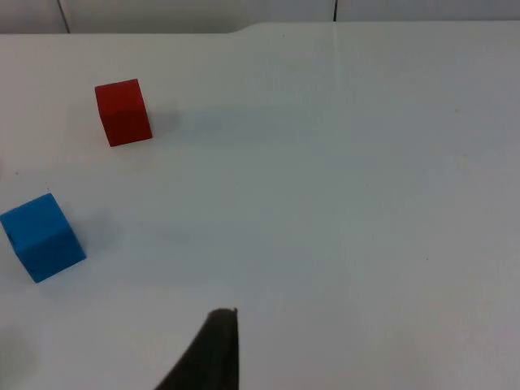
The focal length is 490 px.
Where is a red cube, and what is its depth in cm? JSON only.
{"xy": [123, 112], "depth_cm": 53.6}
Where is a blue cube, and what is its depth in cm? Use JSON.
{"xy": [43, 237], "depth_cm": 42.8}
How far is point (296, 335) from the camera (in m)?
0.415
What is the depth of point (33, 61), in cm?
68.1
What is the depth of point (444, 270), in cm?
45.2
